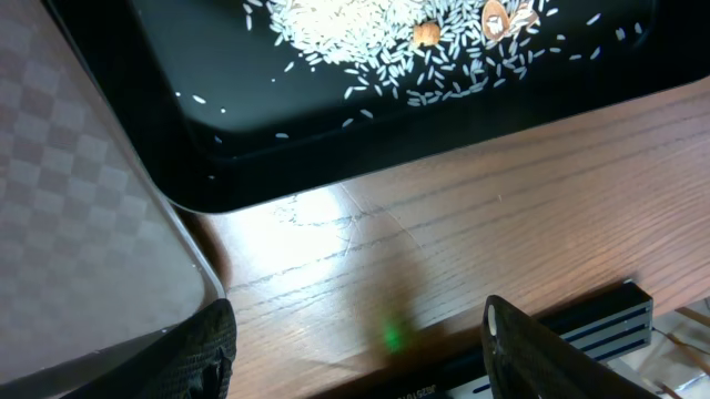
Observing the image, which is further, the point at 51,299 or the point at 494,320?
the point at 51,299

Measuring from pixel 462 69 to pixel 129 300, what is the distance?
238 mm

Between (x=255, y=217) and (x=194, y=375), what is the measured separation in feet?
0.46

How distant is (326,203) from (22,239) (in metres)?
0.17

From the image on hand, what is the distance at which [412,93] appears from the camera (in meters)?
0.19

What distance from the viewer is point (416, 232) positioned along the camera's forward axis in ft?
0.77

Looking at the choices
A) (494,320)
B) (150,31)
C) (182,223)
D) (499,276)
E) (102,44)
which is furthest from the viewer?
(499,276)

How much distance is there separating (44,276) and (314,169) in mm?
172

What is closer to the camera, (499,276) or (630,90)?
(630,90)

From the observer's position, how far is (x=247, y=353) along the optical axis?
26.0cm

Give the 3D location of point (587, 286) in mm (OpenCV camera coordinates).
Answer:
(191, 72, 289)

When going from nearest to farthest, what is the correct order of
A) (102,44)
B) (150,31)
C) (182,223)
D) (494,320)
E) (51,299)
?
1. (494,320)
2. (102,44)
3. (150,31)
4. (182,223)
5. (51,299)

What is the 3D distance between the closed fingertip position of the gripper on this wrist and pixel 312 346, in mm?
191

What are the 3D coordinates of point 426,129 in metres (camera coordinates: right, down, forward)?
(0.038, -0.035, 0.182)

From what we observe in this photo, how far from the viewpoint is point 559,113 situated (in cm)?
16.7

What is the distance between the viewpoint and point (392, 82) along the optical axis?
185mm

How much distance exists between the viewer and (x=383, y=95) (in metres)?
0.19

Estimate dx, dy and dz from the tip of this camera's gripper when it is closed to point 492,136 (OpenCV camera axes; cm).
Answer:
(6.4, -6.3, 6.9)

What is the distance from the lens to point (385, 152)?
0.561ft

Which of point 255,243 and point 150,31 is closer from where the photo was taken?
point 150,31

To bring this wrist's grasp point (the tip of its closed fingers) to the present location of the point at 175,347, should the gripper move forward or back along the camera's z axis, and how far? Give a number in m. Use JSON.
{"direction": "back", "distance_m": 0.026}

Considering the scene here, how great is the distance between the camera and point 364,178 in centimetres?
21.1

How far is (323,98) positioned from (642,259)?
0.28m

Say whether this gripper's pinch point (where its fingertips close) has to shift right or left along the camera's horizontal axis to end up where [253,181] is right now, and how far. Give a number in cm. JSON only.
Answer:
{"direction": "left", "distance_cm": 4.8}

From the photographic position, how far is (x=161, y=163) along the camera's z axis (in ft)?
0.51

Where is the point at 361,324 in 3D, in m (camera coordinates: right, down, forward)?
(0.007, 0.093, 0.266)

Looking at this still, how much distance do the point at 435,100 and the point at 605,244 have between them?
187 mm
